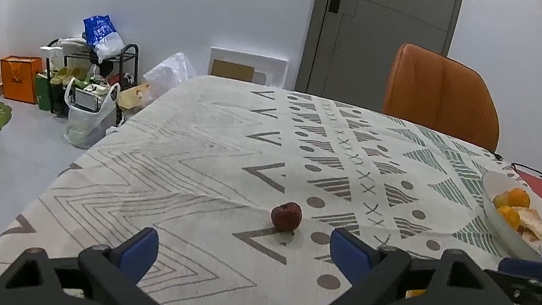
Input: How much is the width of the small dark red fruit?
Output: Approx. 25 mm
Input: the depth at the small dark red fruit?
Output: Approx. 235 mm
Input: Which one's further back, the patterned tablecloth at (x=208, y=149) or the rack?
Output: The rack
